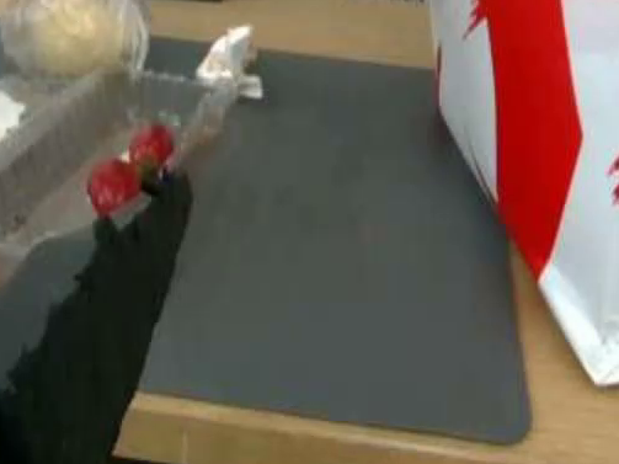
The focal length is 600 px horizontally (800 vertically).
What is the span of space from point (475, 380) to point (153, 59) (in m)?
0.422

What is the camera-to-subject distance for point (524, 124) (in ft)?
0.894

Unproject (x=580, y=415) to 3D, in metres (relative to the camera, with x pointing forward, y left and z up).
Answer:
(0.251, -0.118, -0.060)

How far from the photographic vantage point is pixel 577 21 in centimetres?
23.5

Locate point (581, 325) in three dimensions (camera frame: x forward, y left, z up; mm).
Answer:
(262, -124, -32)

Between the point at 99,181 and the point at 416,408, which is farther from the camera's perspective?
the point at 99,181

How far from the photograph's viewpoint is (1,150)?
1.238ft

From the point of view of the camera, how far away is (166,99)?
1.563 ft

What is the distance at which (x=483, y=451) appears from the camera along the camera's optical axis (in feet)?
0.790

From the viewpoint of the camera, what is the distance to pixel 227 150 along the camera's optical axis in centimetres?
45.2

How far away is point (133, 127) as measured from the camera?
18.64 inches

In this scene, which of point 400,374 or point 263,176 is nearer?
point 400,374

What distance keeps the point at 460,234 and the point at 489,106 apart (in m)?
0.080

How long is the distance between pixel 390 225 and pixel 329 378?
118 mm

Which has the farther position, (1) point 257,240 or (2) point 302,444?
(1) point 257,240

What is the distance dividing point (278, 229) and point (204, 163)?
0.093 m

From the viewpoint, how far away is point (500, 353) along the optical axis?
0.922ft

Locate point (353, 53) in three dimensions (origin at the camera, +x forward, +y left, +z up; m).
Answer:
(0.644, -0.049, 0.145)

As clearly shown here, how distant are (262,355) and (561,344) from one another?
0.146 meters

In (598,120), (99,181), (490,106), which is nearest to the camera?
(598,120)

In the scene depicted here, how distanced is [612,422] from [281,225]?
20.7cm

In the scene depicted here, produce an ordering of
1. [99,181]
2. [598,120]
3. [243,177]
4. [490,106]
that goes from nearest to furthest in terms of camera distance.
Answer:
[598,120] → [490,106] → [99,181] → [243,177]

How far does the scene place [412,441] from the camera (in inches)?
9.75
